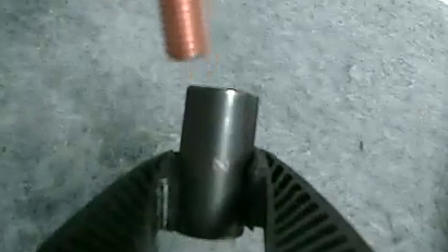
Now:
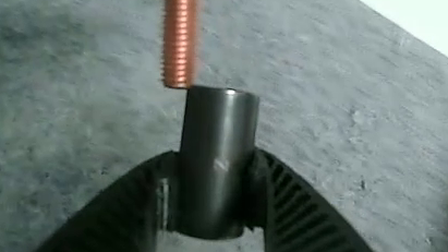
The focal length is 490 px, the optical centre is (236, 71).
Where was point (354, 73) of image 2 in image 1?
[350, 26]
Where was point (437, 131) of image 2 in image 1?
[440, 85]
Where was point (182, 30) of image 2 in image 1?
moved
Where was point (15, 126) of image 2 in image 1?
out of view
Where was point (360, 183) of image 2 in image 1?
[358, 144]
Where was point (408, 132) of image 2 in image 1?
[409, 87]
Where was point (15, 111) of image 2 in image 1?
out of view
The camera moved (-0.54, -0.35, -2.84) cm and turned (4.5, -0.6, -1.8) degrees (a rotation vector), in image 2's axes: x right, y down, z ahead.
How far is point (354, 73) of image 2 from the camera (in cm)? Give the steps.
In image 1: (350, 26)
Lens distortion: small
Corrected for the turn = (350, 26) rotated by (-4.5, 0.6, 1.8) degrees = (356, 68)
Shift in y = 68 - 73 = -5 px, too small to triangulate
Estimated depth ≈ 37.7 cm
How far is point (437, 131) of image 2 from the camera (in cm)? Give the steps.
In image 1: (440, 85)
Lens distortion: small
Corrected for the turn = (440, 85) rotated by (-4.5, 0.6, 1.8) degrees = (446, 130)
Shift in x = 446 - 437 = 9 px, too small to triangulate
Estimated depth ≈ 35.6 cm
